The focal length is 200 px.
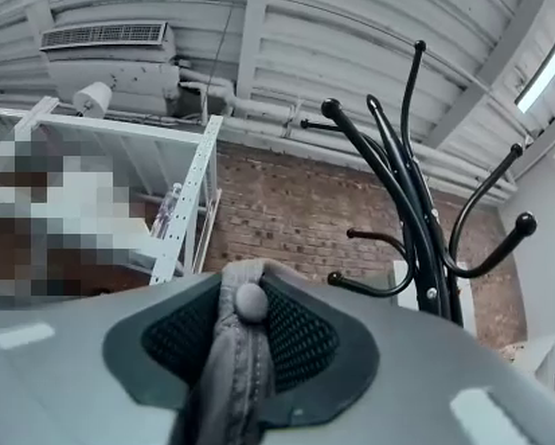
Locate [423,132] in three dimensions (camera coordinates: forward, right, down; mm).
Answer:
(1720, 1506, -810)

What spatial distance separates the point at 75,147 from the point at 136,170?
0.36m

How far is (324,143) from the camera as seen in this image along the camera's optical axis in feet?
4.73

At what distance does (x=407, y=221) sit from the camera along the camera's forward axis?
247 millimetres

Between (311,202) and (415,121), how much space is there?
132.1 cm

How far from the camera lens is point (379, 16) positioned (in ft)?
2.79

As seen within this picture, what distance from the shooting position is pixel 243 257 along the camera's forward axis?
47.97 inches

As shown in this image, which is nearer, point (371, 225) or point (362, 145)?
point (362, 145)

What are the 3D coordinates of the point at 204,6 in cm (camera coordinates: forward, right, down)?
(79.0, -43.3, -139.1)

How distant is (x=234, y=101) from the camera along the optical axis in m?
1.15

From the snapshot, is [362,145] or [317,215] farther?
[317,215]

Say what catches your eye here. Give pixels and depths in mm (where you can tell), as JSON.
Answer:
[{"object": "coat rack", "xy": [421, 188], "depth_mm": 275}, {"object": "cap", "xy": [226, 397]}]

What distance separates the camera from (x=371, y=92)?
1.40 m

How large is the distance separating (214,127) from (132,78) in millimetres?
1020

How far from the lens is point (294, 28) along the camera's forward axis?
3.210 ft

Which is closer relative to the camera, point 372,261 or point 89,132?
point 89,132

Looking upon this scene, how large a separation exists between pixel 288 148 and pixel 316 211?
57.0 cm

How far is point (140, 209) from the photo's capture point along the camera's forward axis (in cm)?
110.5
